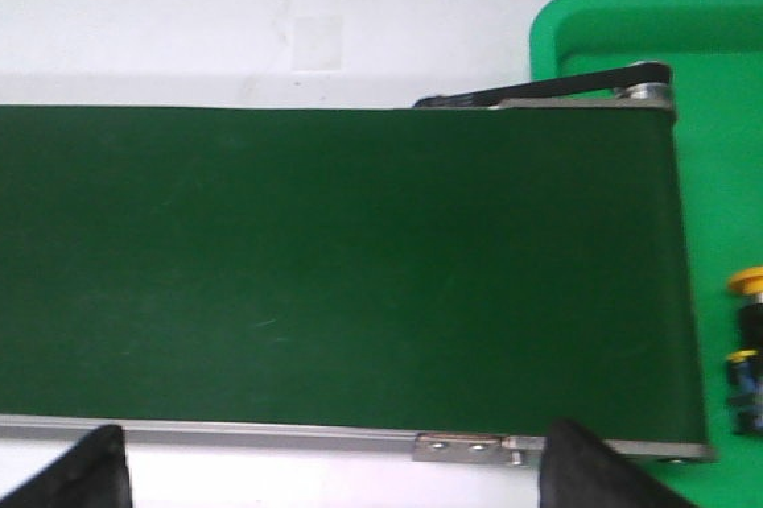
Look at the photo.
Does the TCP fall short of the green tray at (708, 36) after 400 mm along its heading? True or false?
false
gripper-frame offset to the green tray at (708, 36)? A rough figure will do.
Go 0.21 m to the right, 0.08 m up and 0.31 m forward.
